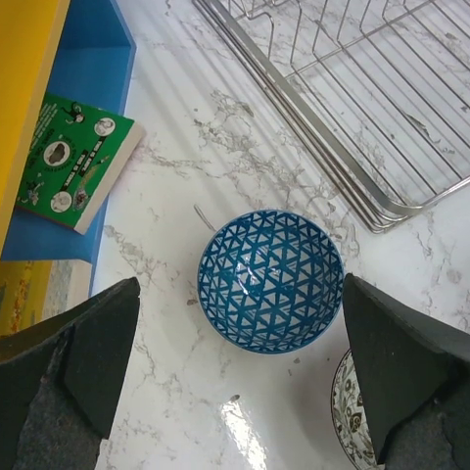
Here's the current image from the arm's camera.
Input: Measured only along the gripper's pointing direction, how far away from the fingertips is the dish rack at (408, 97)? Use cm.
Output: 30.2 centimeters
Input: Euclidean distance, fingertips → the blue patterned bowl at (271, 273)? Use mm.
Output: 210 millimeters
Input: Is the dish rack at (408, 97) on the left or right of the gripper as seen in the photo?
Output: right
